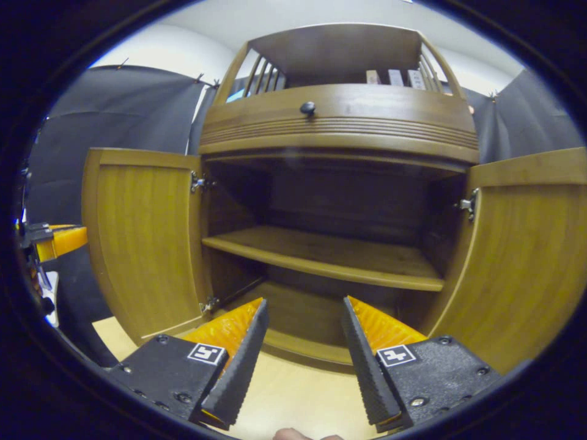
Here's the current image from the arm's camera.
**Question:** At what distance from the camera does the wooden shoe cabinet at column 342, row 122 appear? Measure in inches.
**Answer:** Roughly 10.4 inches.

**Question:** Camera distance of pixel column 338, row 267? Measure in inches.
**Answer:** It's roughly 13.2 inches from the lens.

**Question:** In this picture, how far from the camera is the dark knob at column 308, row 108? Measure in inches.
**Answer:** That's 10.6 inches.

